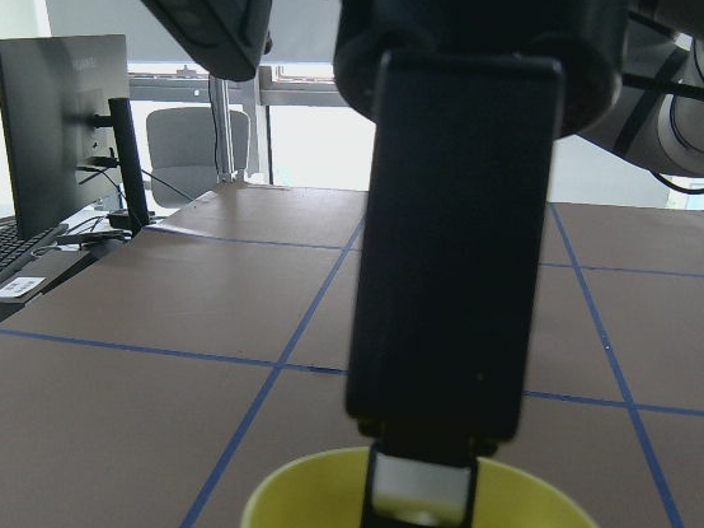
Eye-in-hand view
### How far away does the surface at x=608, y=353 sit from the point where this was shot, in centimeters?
74.5cm from the camera.

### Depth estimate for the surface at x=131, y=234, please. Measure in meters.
Roughly 1.239m.

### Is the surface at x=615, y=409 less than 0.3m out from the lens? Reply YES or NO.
NO

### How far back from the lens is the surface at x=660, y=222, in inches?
It's 48.6in away.

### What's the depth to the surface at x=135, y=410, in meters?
Looks like 0.622m.

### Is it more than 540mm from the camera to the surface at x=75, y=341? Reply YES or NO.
YES

